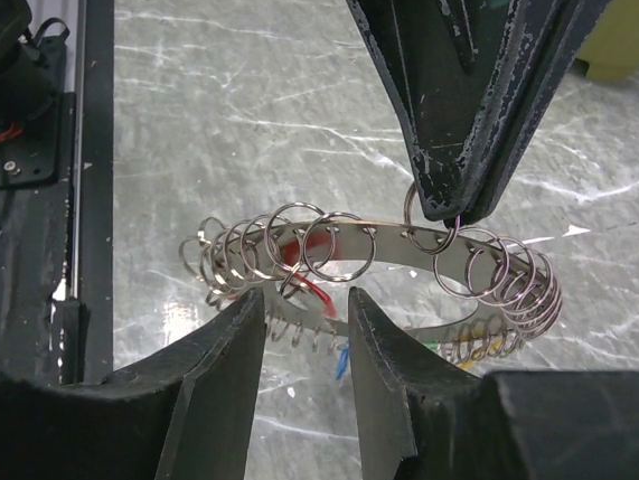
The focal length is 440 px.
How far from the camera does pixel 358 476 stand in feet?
1.019

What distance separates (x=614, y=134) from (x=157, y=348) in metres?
0.494

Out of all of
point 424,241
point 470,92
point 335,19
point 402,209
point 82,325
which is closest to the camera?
point 470,92

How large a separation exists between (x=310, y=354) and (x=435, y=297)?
116 mm

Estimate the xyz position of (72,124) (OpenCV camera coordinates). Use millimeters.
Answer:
(-256, -119, 452)

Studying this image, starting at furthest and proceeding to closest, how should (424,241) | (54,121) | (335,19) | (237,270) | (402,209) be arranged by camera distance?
(335,19) → (54,121) → (402,209) → (237,270) → (424,241)

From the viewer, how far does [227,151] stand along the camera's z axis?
439 mm

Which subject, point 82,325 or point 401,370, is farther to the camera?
point 82,325

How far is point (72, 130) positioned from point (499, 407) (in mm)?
511

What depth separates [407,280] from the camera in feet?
1.242

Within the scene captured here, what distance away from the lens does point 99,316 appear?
14.33 inches

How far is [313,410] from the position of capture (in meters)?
0.331

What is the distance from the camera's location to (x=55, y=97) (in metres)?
0.456

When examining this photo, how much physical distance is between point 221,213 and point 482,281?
306 millimetres

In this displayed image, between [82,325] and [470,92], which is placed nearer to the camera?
[470,92]

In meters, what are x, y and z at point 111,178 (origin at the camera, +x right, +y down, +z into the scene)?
(-0.202, -0.060, 0.426)

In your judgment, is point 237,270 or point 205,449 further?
point 237,270

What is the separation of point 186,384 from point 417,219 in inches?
14.03

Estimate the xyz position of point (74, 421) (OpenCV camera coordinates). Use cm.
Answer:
(-2.5, 1.8, 4.4)

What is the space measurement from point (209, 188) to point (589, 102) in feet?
1.367

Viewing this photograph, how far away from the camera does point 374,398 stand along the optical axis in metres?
0.082

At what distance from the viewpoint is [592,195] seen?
423mm

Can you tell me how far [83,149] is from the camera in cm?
44.2
